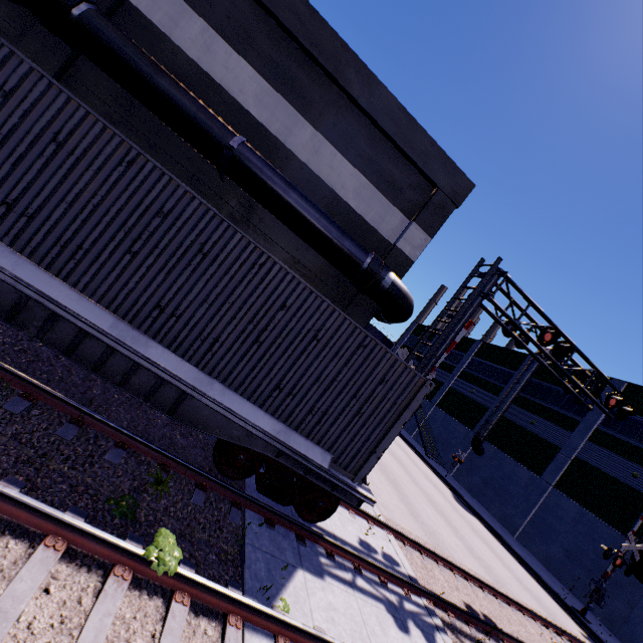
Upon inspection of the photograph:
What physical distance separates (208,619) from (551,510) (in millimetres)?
29293

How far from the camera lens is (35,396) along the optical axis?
5.02 metres

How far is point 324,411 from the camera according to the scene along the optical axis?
20.9 feet

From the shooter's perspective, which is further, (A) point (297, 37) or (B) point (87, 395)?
(A) point (297, 37)

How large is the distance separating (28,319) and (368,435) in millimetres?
6205

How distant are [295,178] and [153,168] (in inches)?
227

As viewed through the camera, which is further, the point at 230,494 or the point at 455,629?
the point at 455,629

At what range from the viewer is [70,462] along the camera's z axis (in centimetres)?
463

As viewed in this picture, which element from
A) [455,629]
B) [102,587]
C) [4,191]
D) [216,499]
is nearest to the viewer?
[102,587]

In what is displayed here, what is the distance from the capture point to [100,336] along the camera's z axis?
5.08m

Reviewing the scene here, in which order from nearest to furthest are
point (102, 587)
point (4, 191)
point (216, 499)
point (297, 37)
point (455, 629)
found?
point (102, 587)
point (4, 191)
point (216, 499)
point (455, 629)
point (297, 37)

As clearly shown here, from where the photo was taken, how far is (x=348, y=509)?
9094 millimetres

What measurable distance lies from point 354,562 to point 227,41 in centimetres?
1384

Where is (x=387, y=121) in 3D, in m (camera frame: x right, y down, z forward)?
(2.11, -6.41, 10.29)

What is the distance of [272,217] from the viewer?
33.3 feet

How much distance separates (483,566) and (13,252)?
19.0 m

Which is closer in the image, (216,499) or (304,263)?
(216,499)

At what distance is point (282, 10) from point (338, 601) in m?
14.3

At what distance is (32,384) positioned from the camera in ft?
16.6

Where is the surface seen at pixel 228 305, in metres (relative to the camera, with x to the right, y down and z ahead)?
(-1.63, -0.27, 5.64)

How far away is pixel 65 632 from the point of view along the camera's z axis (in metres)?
2.96

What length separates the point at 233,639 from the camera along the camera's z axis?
3812mm

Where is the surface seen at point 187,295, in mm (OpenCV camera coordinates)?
(-2283, -436, 5473)
